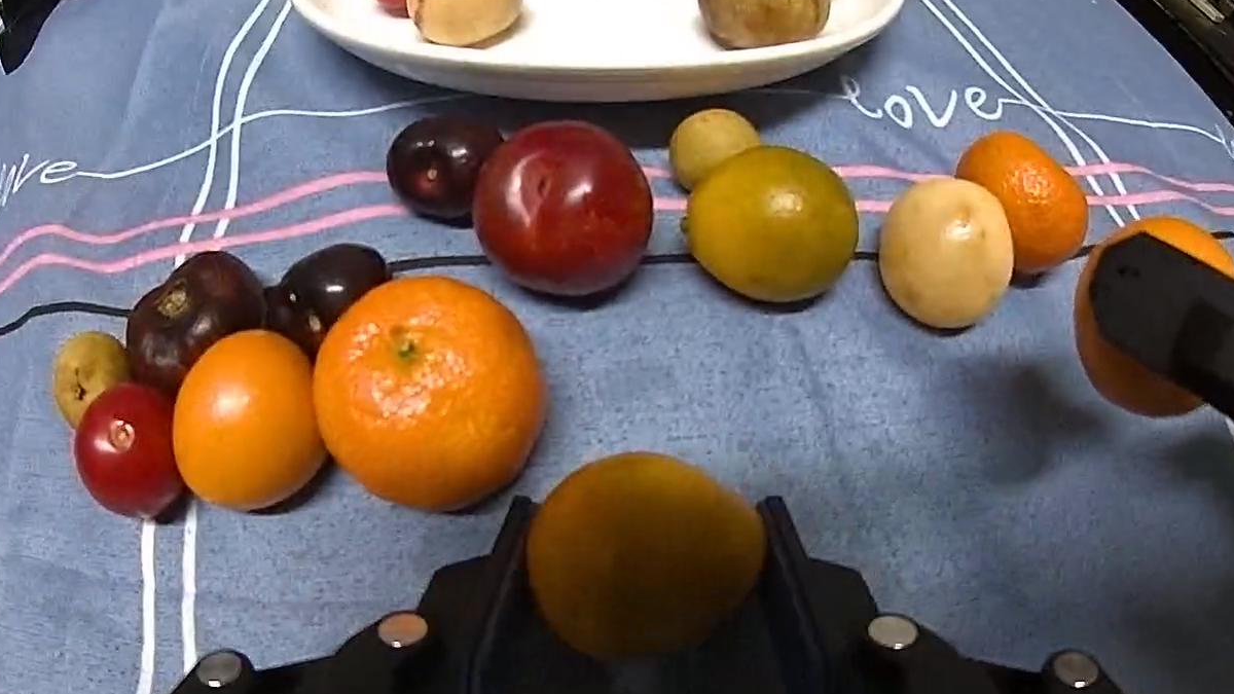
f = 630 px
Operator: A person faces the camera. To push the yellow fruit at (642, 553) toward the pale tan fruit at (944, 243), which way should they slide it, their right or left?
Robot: Left.
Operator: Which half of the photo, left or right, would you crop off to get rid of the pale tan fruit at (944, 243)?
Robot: Right.
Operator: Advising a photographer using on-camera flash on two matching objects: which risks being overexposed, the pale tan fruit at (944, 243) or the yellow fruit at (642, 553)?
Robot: The yellow fruit.
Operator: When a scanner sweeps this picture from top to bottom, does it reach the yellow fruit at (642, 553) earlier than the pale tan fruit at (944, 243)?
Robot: No.
